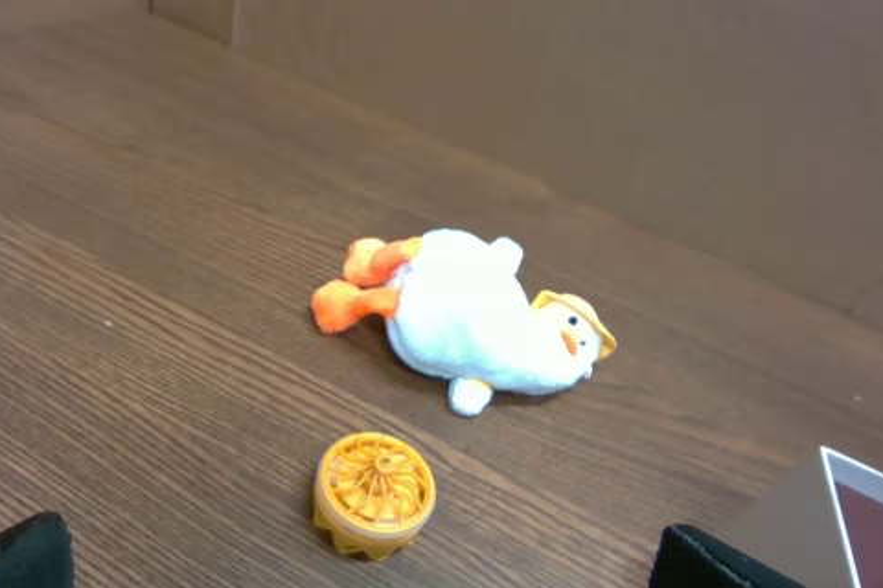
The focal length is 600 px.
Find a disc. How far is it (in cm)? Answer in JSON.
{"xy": [374, 491], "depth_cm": 24.7}
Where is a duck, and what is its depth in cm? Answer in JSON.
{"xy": [484, 335], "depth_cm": 30.9}
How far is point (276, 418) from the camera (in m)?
0.296
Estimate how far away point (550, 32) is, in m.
0.518
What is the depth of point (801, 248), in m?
0.530
